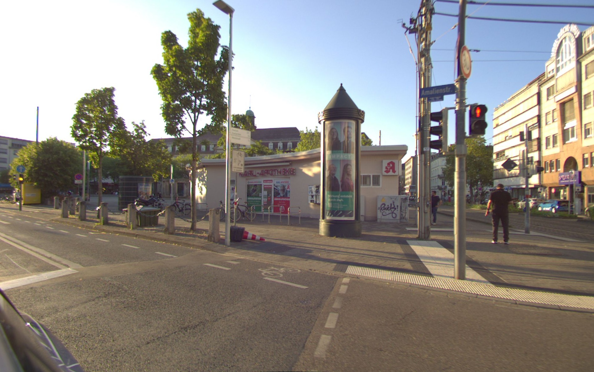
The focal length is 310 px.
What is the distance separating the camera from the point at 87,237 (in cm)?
1098

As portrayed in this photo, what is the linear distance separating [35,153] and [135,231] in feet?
100.0

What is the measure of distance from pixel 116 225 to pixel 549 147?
52.3m

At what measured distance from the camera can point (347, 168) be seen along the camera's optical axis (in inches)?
418

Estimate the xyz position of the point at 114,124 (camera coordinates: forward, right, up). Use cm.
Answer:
(1790, -1029, 339)

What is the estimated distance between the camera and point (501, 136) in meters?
57.4

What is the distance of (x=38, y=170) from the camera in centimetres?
3295

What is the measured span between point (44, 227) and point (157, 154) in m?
15.2

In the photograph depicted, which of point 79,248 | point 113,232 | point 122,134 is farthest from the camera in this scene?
point 122,134

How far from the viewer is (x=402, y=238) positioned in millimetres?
9947

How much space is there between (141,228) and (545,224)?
778 inches

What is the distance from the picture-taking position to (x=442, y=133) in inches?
235

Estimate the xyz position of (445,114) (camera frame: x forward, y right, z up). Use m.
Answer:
(5.84, 2.89, 1.29)

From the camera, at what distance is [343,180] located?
34.8 feet

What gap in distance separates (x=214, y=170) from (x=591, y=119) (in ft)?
135

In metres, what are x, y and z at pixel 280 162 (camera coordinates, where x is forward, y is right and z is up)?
(20.70, -0.81, 1.43)

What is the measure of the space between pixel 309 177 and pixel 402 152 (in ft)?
18.2

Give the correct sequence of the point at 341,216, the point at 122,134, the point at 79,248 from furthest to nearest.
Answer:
1. the point at 122,134
2. the point at 341,216
3. the point at 79,248

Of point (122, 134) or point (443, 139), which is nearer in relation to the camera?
point (443, 139)

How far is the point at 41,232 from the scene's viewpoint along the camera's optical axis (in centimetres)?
1216

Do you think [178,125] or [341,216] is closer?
[341,216]

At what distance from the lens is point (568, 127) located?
39.3 m

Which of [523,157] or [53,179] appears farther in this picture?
[523,157]
